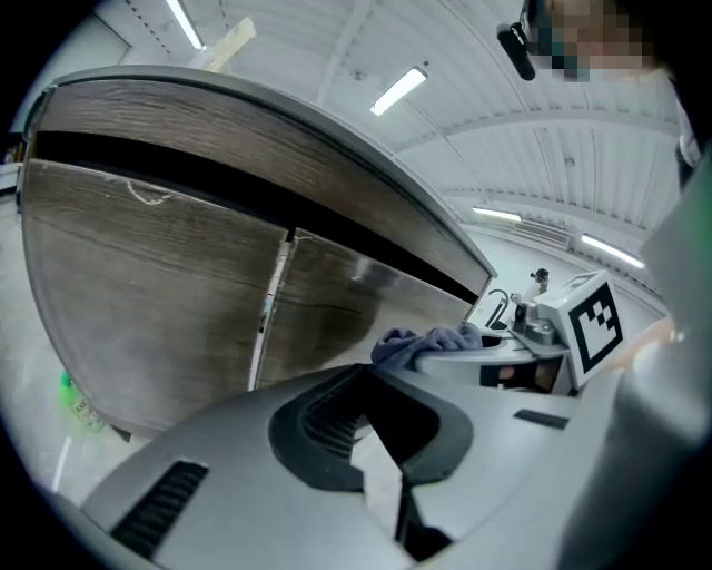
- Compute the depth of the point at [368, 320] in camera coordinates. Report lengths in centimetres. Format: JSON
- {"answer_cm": 21.5}
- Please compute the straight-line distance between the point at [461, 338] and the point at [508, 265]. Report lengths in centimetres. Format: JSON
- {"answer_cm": 489.5}
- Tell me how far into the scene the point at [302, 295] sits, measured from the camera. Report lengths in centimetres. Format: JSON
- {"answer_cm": 16.2}
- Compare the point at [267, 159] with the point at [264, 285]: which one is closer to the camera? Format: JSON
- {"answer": "point at [267, 159]"}
